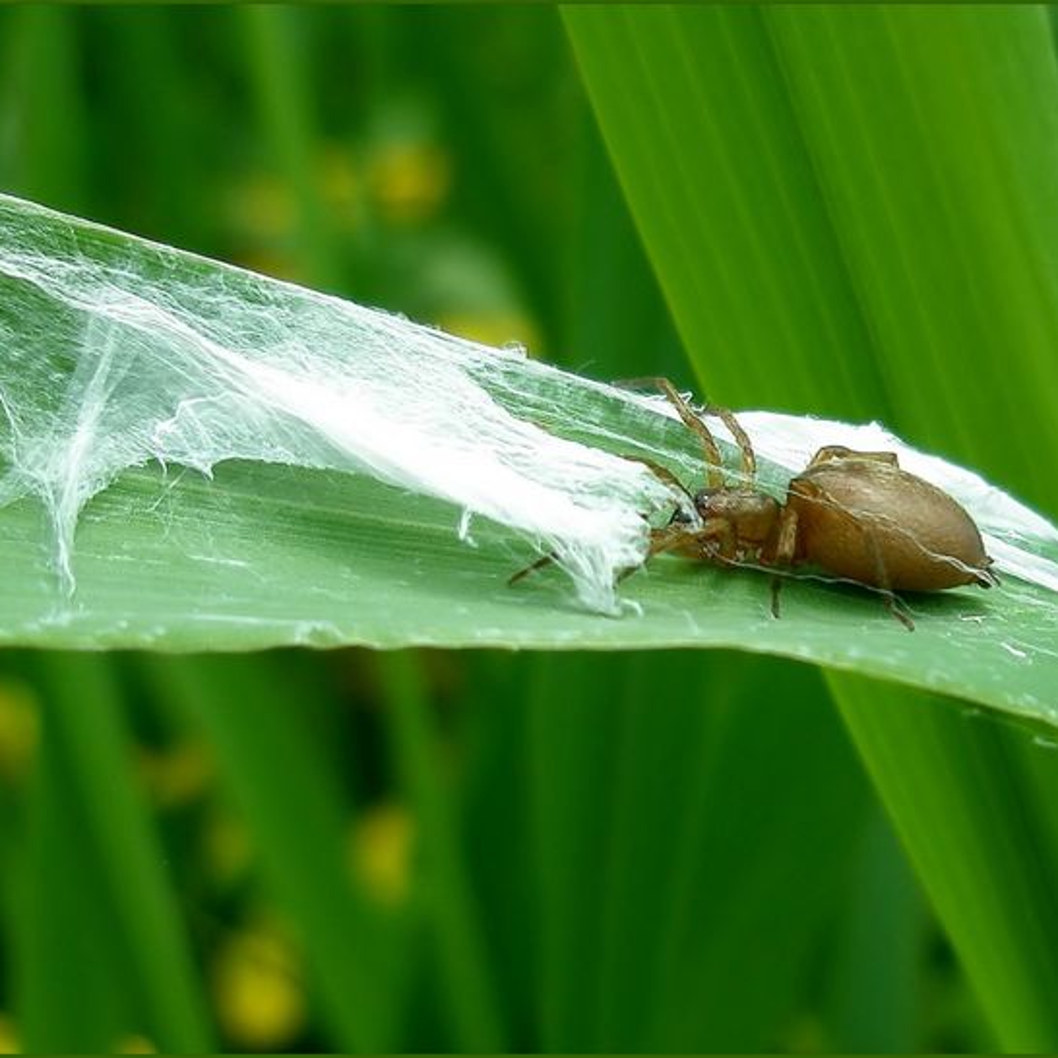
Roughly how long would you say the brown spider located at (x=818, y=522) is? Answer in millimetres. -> approx. 18 mm
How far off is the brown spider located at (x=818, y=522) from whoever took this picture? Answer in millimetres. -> approx. 90 mm
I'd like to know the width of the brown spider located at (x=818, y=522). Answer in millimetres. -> approx. 7 mm
